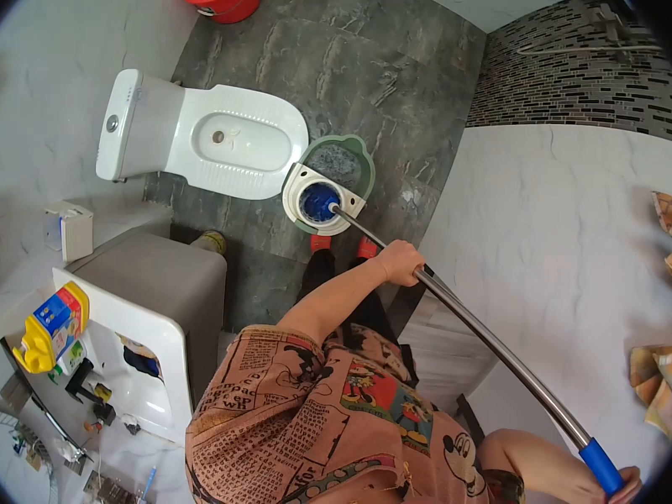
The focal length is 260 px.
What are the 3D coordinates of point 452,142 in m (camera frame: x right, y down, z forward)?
(0.583, -0.543, 1.111)

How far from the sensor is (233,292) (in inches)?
51.61

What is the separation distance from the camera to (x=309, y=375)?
0.252 m

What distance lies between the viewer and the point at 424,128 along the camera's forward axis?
108.2 cm

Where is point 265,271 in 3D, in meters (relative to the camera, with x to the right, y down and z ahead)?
(-0.361, 0.102, 1.291)

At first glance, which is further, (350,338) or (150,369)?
(150,369)

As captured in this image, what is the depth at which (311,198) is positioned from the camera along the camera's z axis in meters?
0.915

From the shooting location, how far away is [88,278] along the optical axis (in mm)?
1060

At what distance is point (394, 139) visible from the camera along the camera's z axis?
3.645ft

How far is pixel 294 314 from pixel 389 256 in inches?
10.30

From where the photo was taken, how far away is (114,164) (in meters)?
0.548

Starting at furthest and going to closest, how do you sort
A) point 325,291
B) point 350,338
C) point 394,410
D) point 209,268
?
point 209,268, point 350,338, point 325,291, point 394,410

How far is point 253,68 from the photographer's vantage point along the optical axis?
2.939 ft

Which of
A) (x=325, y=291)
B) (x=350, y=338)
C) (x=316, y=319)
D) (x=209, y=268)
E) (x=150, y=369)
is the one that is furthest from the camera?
(x=209, y=268)

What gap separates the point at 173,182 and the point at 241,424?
1.243 meters

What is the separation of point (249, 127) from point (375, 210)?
697 mm

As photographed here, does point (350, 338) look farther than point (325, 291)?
Yes

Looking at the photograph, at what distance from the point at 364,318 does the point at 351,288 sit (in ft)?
0.746

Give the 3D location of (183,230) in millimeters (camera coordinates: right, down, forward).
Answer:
(-767, -108, 1142)

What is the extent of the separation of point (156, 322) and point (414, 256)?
0.586 metres

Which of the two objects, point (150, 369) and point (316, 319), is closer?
point (316, 319)

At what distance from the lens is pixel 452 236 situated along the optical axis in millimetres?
1024

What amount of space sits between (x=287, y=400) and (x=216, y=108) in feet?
3.397
